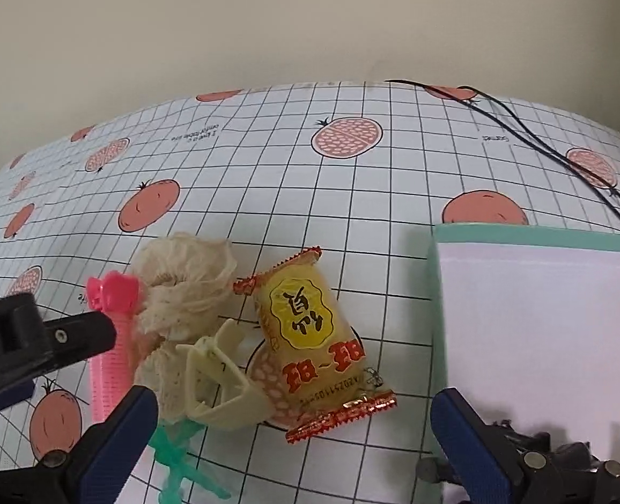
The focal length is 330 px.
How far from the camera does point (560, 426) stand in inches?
4.88

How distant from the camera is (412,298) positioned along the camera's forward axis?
190 millimetres

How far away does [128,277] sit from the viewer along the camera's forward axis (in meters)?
0.17

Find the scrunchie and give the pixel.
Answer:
[184, 279]

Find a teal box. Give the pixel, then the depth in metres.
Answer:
(554, 322), 0.160 metres

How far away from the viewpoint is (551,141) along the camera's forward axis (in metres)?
0.26

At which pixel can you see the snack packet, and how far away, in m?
(312, 338), 0.156 m

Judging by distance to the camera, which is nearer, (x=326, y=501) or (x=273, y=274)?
(x=326, y=501)

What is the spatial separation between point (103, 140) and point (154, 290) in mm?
385

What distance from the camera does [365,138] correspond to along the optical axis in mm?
288

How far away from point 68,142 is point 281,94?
1.347 feet

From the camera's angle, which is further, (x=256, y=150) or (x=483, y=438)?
(x=256, y=150)

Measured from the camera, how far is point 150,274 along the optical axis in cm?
18.8

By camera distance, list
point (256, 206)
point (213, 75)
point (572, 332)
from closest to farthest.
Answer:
1. point (572, 332)
2. point (256, 206)
3. point (213, 75)

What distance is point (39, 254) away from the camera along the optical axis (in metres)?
0.29

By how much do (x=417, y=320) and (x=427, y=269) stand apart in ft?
0.12

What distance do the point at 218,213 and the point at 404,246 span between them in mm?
146

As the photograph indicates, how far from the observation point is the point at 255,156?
0.974 ft

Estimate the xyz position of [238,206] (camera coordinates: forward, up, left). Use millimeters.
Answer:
(260, 37, 57)

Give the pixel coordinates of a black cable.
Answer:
(543,150)

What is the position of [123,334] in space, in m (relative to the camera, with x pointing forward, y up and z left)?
(0.164, -0.045, 0.107)
